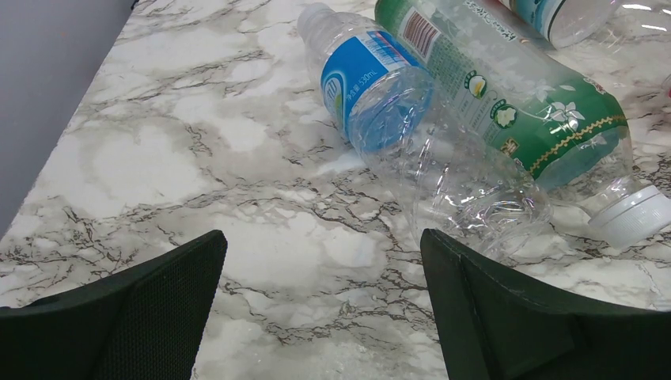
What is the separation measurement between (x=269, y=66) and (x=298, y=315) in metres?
0.212

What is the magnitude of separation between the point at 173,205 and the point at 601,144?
9.88 inches

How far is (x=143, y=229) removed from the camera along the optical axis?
22.9 cm

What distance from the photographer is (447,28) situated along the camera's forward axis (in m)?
0.206

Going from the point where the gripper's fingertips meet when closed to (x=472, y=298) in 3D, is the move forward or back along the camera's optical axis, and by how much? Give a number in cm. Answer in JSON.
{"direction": "back", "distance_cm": 5.3}

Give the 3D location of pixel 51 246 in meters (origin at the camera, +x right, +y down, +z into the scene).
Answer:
(-0.196, 0.035, 0.231)

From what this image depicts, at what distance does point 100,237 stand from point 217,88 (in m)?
0.147

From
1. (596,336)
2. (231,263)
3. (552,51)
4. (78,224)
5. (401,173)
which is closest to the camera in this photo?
(596,336)

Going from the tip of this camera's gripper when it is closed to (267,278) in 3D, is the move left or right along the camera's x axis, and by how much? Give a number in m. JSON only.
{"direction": "left", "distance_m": 0.035}

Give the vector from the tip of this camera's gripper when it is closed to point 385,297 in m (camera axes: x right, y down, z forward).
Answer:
(0.033, 0.038, 0.039)

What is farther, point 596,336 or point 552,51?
point 552,51

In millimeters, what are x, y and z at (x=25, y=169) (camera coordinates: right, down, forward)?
(-267, -22, 290)

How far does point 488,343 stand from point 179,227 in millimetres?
201

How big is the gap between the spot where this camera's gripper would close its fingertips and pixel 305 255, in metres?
0.061

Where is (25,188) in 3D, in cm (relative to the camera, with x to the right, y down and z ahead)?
(-26.3, -0.5, 28.5)

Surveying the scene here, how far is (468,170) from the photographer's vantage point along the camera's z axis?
0.508ft

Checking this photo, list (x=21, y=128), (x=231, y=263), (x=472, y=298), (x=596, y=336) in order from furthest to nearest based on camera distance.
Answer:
(x=21, y=128), (x=231, y=263), (x=472, y=298), (x=596, y=336)

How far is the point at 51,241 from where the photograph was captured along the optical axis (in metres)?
0.233

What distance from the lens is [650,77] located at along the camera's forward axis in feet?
0.790

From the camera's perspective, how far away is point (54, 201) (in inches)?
9.89

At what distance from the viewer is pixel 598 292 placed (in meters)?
0.175

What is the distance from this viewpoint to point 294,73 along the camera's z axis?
29.0 centimetres

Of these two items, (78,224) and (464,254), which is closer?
(464,254)

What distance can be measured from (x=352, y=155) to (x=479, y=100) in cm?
8.9

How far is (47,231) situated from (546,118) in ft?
1.046

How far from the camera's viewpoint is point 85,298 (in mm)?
75

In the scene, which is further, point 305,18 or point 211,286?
point 305,18
